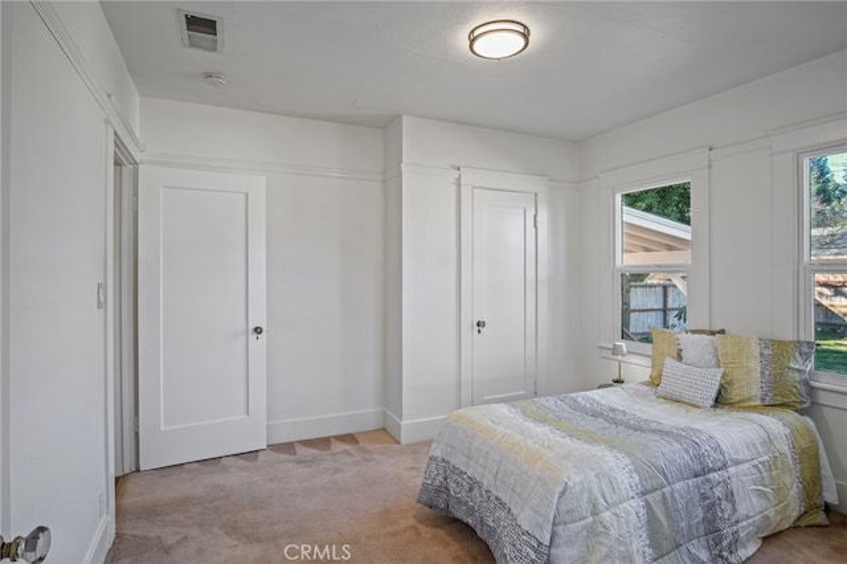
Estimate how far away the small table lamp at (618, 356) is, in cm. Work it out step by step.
Edge pixels: (619, 341), (619, 384)
Actual size ≈ 34.8 cm
Apparent size = 384 - 341 = 43 px
Focal length ≈ 450 px
Depth = focal length * actual size / apparent size = 450 * 34.8 / 43 = 364.2 cm
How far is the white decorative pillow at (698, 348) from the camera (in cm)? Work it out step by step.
Edge pixels: (678, 350), (717, 350)
Actual size ≈ 26.0 cm
Apparent size = 717 - 678 = 39 px
Depth = focal length * actual size / apparent size = 450 * 26.0 / 39 = 300.0 cm
